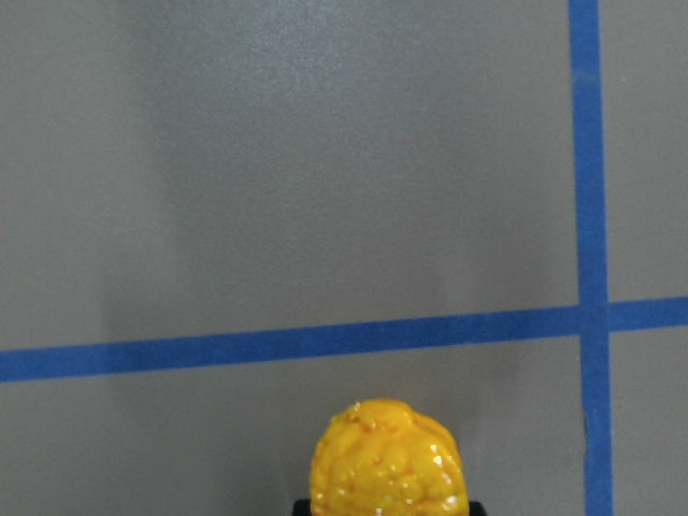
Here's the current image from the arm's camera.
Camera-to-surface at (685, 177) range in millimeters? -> 168 mm
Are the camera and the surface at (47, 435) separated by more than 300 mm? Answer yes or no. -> No
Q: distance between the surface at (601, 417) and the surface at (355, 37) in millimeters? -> 153 mm
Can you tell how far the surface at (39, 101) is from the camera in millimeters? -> 153 mm
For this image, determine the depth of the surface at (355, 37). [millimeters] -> 158 mm
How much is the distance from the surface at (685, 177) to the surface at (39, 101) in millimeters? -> 212 mm
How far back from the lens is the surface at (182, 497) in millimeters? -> 165 mm
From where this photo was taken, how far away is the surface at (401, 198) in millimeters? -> 162 mm
